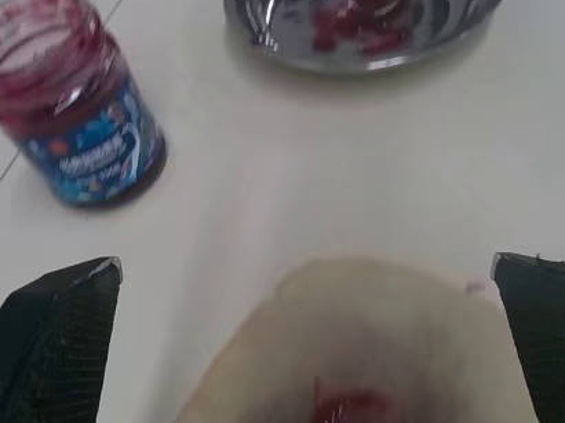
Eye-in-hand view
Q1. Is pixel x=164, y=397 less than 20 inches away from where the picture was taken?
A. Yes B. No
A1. A

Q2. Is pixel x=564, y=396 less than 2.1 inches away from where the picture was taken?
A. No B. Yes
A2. A

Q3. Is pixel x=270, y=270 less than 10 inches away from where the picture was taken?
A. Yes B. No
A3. A

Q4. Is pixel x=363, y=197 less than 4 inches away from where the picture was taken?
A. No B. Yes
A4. A

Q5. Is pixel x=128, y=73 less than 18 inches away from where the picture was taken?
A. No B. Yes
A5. B

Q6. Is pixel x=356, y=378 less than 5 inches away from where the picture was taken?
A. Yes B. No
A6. B

